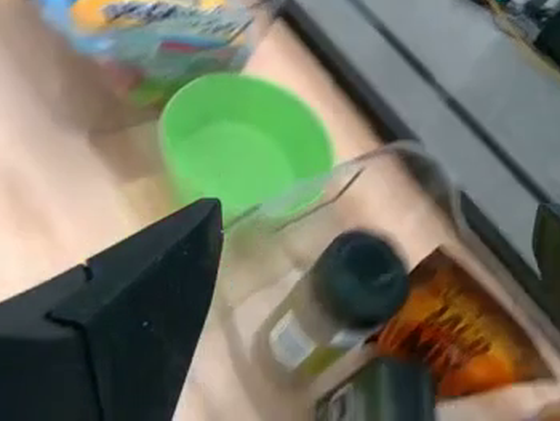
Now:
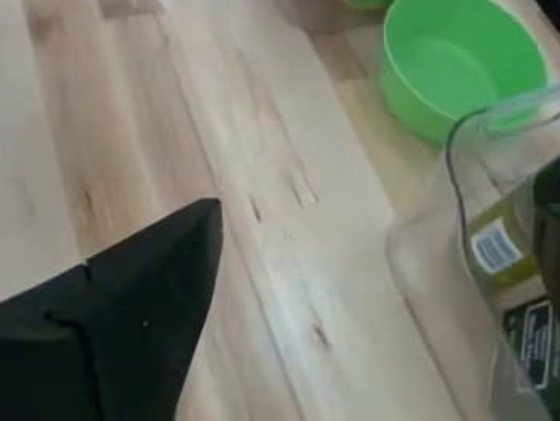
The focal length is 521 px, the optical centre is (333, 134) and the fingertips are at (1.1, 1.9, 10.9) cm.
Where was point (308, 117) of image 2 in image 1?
[86, 230]
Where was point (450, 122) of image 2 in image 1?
[237, 216]
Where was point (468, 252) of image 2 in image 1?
[270, 348]
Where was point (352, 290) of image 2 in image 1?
out of view
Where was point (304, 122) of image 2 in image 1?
[83, 236]
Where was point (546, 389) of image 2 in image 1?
out of view
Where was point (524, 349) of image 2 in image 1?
out of view
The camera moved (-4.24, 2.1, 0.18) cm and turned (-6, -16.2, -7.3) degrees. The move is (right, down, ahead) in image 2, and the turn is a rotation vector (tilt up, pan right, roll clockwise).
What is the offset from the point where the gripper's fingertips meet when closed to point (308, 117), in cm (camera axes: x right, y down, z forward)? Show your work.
Same point in image 1: (86, 230)
Lens distortion: small
Corrected for the turn = (86, 230) rotated by (6, 16.2, 7.3) degrees = (245, 148)
Shift in x = 245 − 308 = -63 px
Pixels from centre = 245 − 333 = -88 px
Depth = (focal length × move right − pixels from centre × move ahead) / shift = (521 × (-4.24) − (-88) × 0.18) / (-63) = (-2209.04 − (-15.84)) / (-63) = -2193.2 / (-63) = 34.8 cm
Right of the camera = (x − centre x) × depth / focal length = (308 − 333) × 34.8 / 521 = -1.7 cm
Down from the camera = (y − centre y) × depth / focal length = (117 − 134) × 34.8 / 521 = -1.1 cm
From the fingertips = (right, down, depth) − fingertips = (-1.7, -1.1, 34.8) − (1.1, 1.9, 10.9) = (-2.8, -3.0, 23.9) cm
Between the fingers? no
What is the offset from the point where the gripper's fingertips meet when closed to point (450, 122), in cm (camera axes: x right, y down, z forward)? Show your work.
Same point in image 1: (237, 216)
Lens distortion: small
Corrected for the turn = (237, 216) rotated by (6, 16.2, 7.3) degrees = (380, 157)
Shift in x = 380 − 450 = -70 px
Pixels from centre = 380 − 333 = 47 px
Depth = (focal length × move right − pixels from centre × move ahead) / shift = (521 × (-4.24) − 47 × 0.18) / (-70) = (-2209.04 − 8.46) / (-70) = -2217.5 / (-70) = 31.7 cm
Right of the camera = (x − centre x) × depth / focal length = (450 − 333) × 31.7 / 521 = 7.1 cm
Down from the camera = (y − centre y) × depth / focal length = (122 − 134) × 31.7 / 521 = -0.7 cm
From the fingertips = (right, down, depth) − fingertips = (7.1, -0.7, 31.7) − (1.1, 1.9, 10.9) = (6.0, -2.6, 20.8) cm
Between the fingers? no
